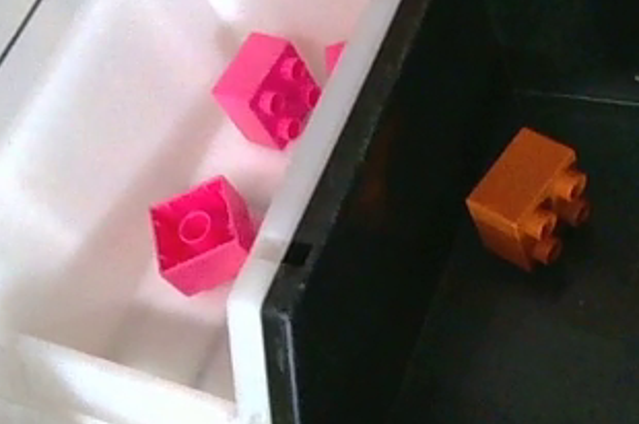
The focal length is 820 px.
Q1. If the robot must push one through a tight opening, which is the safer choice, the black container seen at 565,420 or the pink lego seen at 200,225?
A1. the pink lego

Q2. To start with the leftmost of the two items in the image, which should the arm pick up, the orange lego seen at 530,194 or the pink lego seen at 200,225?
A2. the pink lego

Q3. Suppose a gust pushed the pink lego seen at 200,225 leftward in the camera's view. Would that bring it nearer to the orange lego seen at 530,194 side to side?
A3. no

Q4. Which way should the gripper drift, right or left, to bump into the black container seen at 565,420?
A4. right

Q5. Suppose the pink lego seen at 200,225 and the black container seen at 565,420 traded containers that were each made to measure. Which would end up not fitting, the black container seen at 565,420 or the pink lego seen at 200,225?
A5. the black container

